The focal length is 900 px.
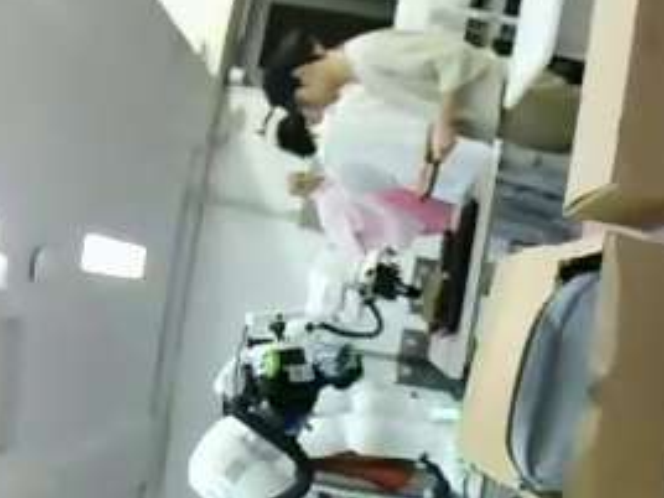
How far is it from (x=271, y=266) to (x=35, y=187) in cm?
264.2

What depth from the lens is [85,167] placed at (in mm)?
4096

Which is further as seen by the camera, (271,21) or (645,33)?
(271,21)

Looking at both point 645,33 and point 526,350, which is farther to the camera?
point 526,350

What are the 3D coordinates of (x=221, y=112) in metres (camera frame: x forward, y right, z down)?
(6.139, -0.756, -0.943)

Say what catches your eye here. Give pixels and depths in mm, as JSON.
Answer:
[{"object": "box", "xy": [615, 410], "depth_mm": 649}]

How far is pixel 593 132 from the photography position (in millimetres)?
764

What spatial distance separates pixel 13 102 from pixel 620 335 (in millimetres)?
3064

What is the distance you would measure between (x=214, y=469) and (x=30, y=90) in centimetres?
265.1

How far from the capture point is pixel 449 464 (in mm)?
2431

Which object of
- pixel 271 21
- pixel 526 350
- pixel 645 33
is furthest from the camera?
pixel 271 21

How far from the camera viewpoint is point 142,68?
470.0 centimetres

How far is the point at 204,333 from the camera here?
6040 mm

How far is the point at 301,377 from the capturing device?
110.4cm

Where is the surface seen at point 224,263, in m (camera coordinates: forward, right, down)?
(6.070, -0.726, 0.091)

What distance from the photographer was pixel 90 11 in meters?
3.893

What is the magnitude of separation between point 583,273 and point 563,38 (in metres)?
1.213

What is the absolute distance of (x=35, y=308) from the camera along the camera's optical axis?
3725 millimetres
